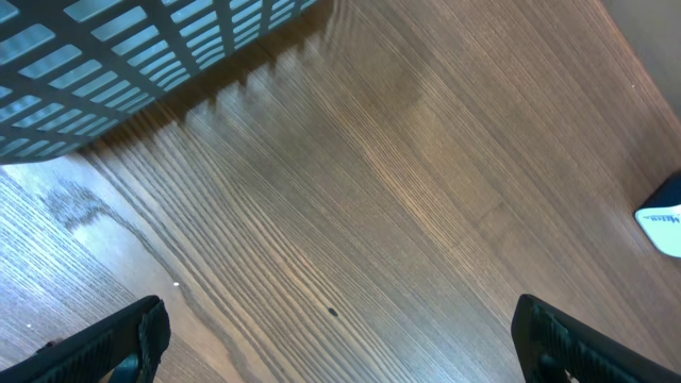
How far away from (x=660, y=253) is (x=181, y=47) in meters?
0.63

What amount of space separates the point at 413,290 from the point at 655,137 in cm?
40.3

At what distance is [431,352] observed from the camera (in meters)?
0.41

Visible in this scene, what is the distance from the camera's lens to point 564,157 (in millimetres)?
443

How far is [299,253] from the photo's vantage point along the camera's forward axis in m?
0.38

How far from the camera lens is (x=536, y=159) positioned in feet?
1.43

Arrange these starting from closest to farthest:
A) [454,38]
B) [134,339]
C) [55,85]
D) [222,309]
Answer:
[134,339], [55,85], [222,309], [454,38]

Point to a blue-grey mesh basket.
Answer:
(106, 64)

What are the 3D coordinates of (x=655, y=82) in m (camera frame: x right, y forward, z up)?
(0.432, 0.469, 0.151)

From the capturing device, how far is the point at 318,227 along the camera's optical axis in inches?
15.02

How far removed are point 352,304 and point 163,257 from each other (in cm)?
20.7

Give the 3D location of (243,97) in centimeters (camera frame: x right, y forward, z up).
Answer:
(-10.3, 36.4, 10.1)

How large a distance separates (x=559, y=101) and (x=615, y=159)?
0.12 metres

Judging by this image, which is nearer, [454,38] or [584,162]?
[454,38]

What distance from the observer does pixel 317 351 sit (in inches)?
15.10

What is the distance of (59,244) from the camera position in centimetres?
33.2

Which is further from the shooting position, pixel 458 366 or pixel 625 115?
pixel 625 115

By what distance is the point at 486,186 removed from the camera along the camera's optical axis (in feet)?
1.38
